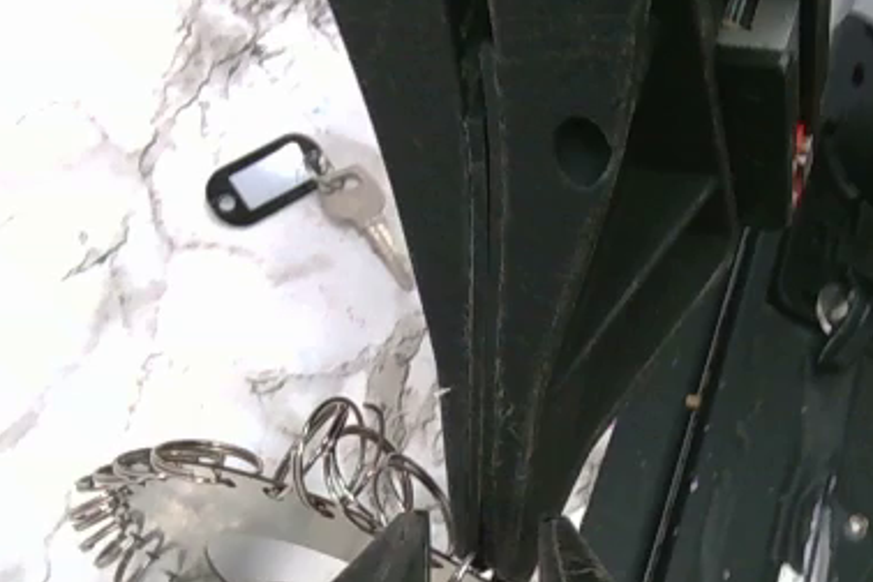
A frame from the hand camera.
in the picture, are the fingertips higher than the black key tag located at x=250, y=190 No.
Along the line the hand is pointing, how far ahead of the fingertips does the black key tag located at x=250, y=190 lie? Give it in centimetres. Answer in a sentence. In the gripper's forward direction, the gap from the tips to the black key tag located at x=250, y=190 measures 19.5 centimetres.
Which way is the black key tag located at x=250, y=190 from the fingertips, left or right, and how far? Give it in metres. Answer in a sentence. The sideways correction needed to align the end effector with the black key tag located at x=250, y=190 is 0.092 metres left.
